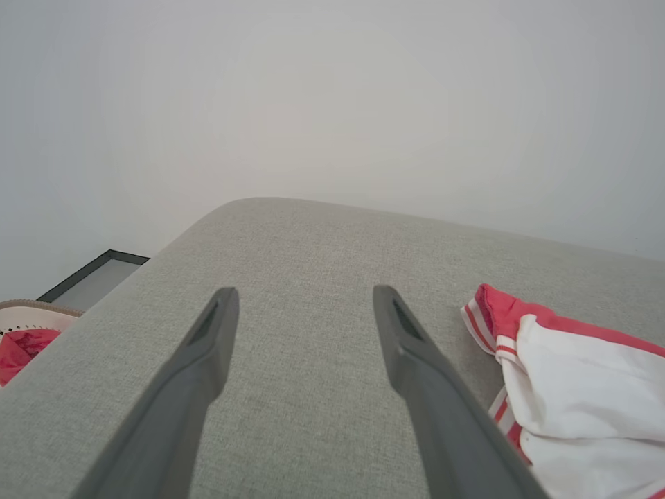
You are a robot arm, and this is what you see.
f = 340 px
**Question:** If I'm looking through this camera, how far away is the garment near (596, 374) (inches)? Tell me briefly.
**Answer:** 8.5 in from the camera.

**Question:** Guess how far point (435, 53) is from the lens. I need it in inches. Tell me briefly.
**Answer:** Approximately 21.6 in.

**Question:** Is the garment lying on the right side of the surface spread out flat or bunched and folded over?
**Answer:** Bunched and folded over

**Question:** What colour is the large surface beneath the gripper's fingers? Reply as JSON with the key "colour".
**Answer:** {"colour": "grey"}

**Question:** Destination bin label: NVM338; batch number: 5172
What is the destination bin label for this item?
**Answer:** The destination bin label is NVM338.

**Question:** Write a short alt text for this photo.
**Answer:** Gripper facing a garment on a padded surface

